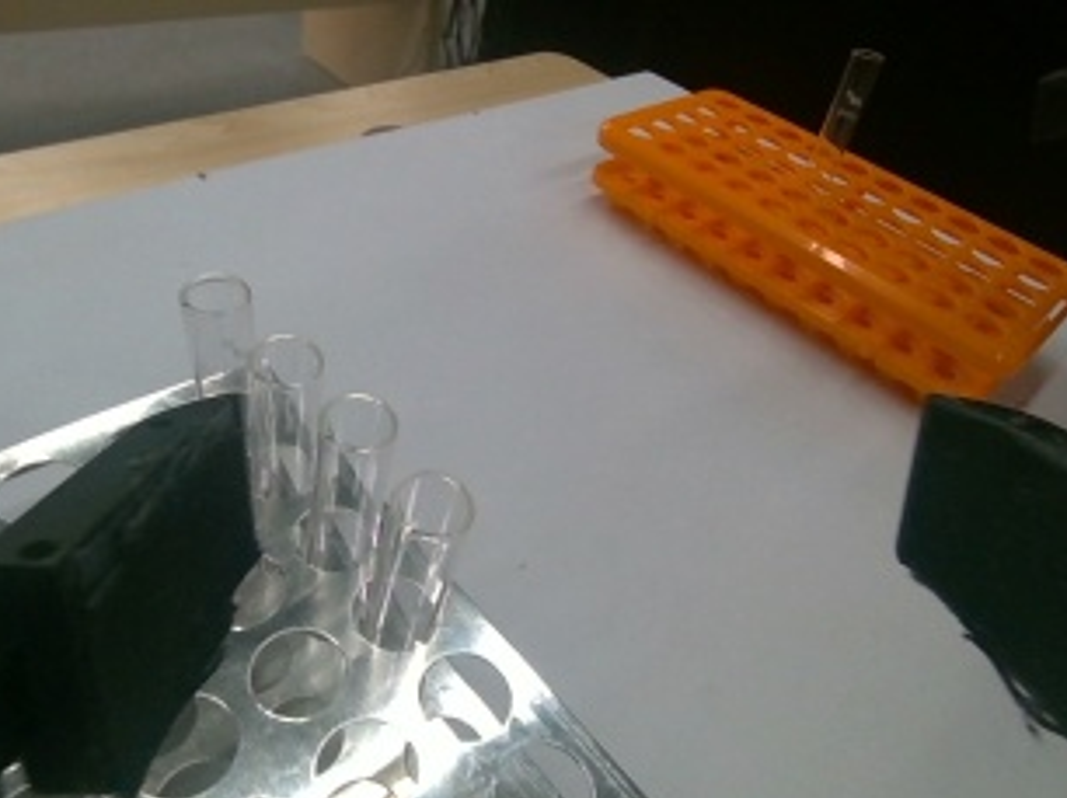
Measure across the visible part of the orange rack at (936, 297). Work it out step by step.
Real size ≈ 23.6 cm
Edges: (609, 123), (1032, 351)
Size in pixels = √((1032 - 609)² + (351 - 123)²) = 481 px
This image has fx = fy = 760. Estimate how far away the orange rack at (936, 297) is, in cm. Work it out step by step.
Depth = focal length × real size / size in pixels = 760 × 23.6 / 481 = 37.3 cm
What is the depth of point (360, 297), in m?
0.350
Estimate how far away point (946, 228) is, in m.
0.394
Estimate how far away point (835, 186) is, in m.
0.406
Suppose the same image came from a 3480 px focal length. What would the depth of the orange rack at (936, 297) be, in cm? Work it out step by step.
Depth = focal length × real size / size in pixels = 3480 × 23.6 / 481 = 170.7 cm
